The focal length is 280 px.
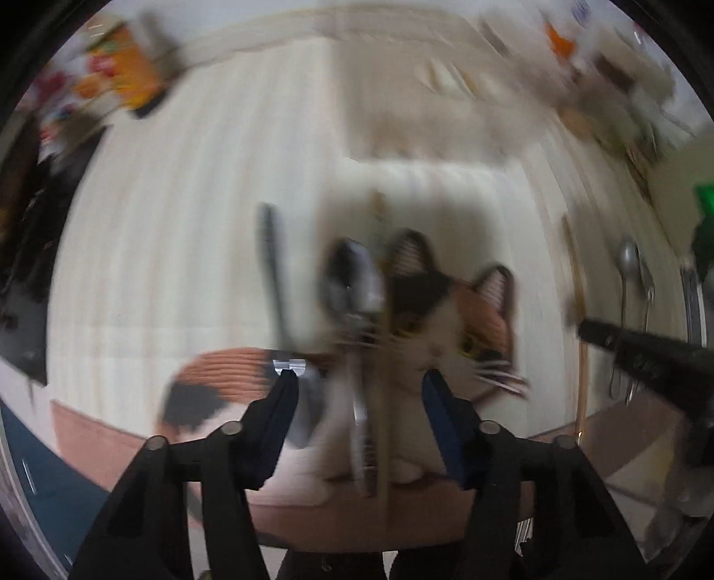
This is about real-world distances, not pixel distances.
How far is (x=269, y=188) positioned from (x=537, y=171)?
27.3 cm

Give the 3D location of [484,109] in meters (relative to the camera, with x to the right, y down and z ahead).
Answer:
(0.131, -0.210, 0.222)

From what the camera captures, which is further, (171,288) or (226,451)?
(171,288)

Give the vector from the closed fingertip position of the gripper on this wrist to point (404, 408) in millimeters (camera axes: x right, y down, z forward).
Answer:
(28, 39, 48)

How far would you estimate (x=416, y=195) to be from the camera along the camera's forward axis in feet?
0.70

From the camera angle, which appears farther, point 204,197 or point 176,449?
point 204,197

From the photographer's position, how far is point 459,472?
70 mm

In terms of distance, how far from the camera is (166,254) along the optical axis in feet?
0.65

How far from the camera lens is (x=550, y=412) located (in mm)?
185

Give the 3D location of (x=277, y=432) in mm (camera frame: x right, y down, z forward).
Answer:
(-31, 47, 87)

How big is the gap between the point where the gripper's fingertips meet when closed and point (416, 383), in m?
0.07

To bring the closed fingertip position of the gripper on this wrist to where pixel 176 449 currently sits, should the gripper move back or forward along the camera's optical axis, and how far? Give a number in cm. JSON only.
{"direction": "back", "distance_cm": 6.6}

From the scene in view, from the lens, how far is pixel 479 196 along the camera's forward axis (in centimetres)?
21.9

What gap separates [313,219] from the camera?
8.15 inches

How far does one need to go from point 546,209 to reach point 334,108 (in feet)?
0.78

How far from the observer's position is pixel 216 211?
0.678ft

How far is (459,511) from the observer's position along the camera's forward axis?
161 millimetres

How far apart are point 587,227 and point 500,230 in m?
0.12

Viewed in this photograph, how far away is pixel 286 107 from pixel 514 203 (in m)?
0.25

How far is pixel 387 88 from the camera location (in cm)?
22.6

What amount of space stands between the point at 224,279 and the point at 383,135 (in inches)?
7.37

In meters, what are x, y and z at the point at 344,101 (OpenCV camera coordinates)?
(-0.021, -0.207, 0.226)

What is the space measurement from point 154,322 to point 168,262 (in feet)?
0.18

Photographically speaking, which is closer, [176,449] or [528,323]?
[176,449]

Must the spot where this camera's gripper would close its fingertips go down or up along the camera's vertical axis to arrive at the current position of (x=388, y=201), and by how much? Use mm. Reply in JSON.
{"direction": "up", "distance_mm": 116}
